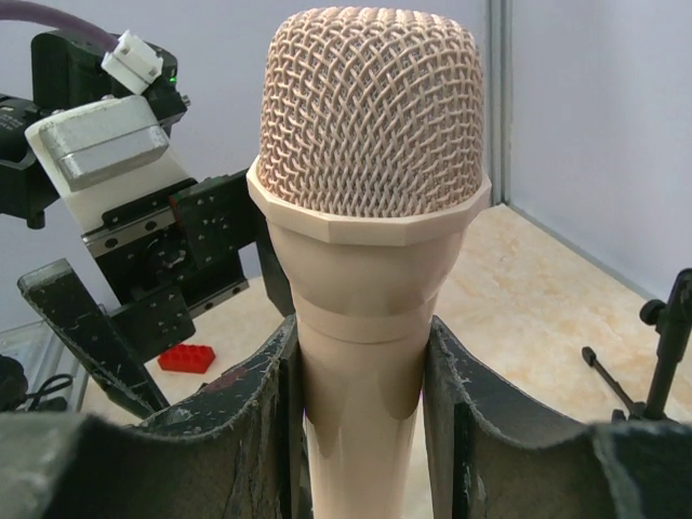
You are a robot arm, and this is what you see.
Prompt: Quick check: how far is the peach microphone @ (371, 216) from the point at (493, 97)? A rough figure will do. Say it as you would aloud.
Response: Thirty-one inches.

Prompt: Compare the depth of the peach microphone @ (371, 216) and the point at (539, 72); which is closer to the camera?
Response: The peach microphone @ (371, 216).

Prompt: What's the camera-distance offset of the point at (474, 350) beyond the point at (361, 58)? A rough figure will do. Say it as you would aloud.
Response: Eighteen inches.

